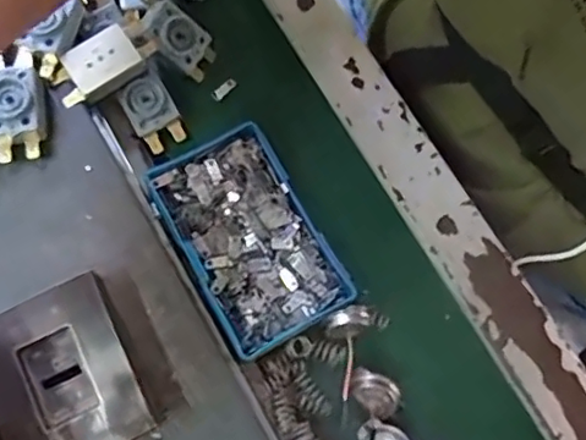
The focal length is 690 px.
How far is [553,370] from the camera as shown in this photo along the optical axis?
1.270ft

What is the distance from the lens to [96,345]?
0.321 m

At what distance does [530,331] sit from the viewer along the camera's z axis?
39.2cm

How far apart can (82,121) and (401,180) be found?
18.4cm

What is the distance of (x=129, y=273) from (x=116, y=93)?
0.343 ft

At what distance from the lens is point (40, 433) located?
1.028ft

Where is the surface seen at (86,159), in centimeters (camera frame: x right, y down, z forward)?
(-11.2, -3.3, 36.3)

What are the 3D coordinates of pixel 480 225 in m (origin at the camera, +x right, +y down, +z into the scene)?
(0.106, 0.003, 0.401)

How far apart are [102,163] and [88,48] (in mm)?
64

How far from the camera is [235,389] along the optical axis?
34.7 cm

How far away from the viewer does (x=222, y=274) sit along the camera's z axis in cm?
37.7

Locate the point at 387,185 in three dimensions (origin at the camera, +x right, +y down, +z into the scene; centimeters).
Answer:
(5.5, -2.1, 40.3)

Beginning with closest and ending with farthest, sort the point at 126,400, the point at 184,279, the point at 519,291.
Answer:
the point at 126,400, the point at 184,279, the point at 519,291

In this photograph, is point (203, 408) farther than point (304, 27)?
No

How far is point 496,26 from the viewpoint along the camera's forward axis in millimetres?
352

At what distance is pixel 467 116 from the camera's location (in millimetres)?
415

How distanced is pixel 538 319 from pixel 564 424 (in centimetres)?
5.5

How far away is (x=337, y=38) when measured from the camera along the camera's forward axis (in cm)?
42.0

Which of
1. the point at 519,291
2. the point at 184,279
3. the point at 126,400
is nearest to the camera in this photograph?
the point at 126,400

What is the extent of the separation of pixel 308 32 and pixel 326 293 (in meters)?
0.162

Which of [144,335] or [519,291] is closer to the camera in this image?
[144,335]

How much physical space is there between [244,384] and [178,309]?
50 mm

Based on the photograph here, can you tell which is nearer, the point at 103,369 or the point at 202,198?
the point at 103,369
